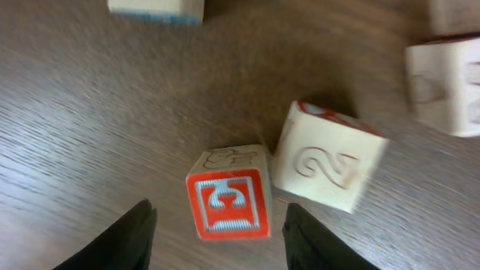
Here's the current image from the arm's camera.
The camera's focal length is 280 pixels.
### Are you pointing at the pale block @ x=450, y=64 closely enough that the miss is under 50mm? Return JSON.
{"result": false}

